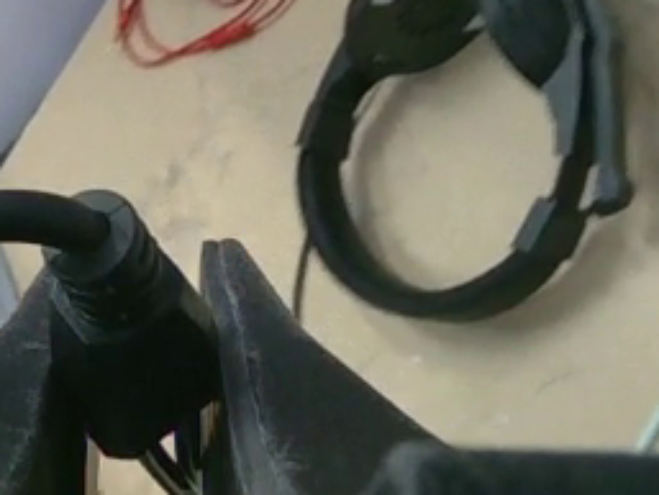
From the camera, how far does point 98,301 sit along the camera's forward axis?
11.1 cm

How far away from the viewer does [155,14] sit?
76.8 centimetres

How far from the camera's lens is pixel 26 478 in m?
0.07

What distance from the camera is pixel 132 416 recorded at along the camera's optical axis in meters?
0.12

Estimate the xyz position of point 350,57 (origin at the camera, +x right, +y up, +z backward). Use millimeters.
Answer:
(8, 94, -551)

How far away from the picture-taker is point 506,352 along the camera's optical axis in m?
0.52

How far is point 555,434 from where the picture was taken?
1.622ft

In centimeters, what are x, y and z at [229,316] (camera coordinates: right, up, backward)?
(-1.0, -0.7, -11.0)

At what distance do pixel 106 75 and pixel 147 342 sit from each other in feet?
2.32

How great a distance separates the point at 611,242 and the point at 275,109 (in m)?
0.24

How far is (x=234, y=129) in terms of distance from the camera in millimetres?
680

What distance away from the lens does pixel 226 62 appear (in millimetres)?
700

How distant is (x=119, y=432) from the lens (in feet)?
0.39

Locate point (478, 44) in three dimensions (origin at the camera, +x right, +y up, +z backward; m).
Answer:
(0.072, 0.102, -0.565)
